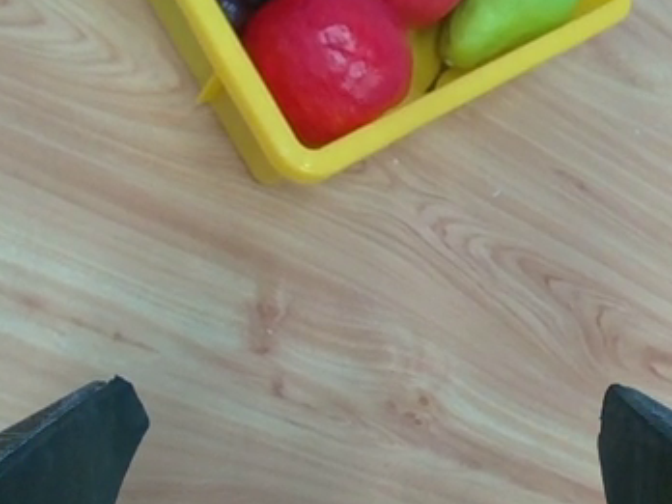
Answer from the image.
[INFO] the spot at pixel 582,159 range from camera: 50.6 cm
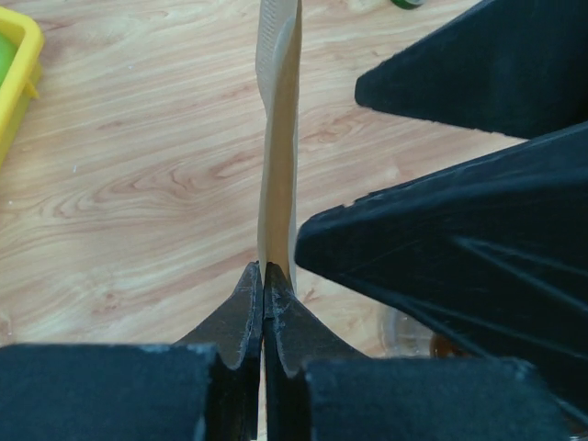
[INFO] the spot at pixel 439,263 range from camera: 8.2 cm
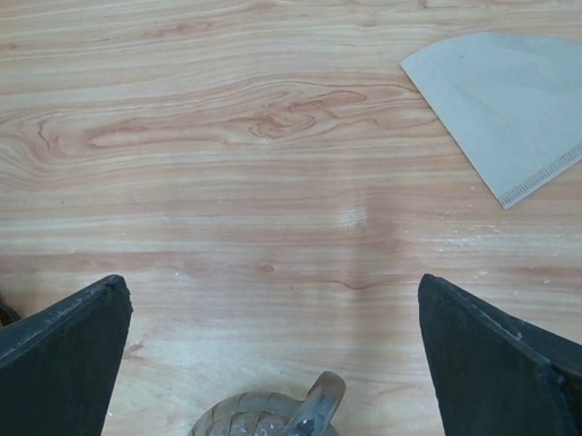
[INFO] the spot at pixel 16,44 range from camera: 38.9 cm
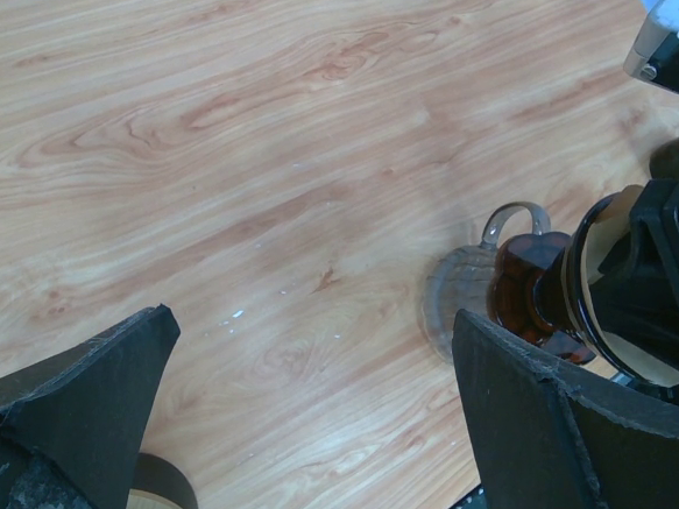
[INFO] the spot at pixel 98,49 range from camera: 37.0 cm
